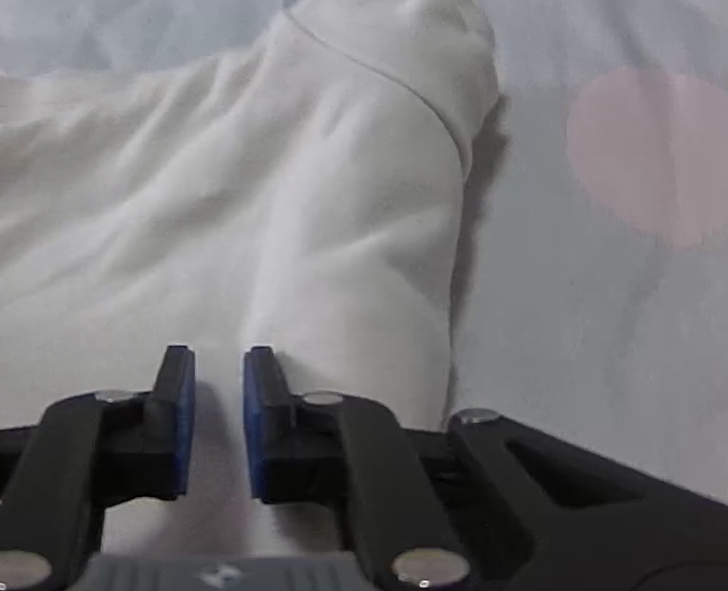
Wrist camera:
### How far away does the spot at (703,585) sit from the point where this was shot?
59 mm.

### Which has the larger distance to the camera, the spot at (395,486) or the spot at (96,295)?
The spot at (96,295).

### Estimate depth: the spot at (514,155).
212 mm.

